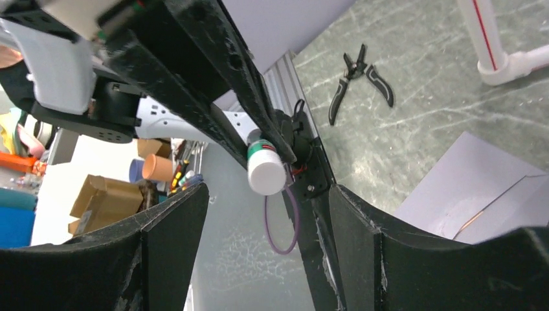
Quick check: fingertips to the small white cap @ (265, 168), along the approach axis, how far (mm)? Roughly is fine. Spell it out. Thirteen millimetres.
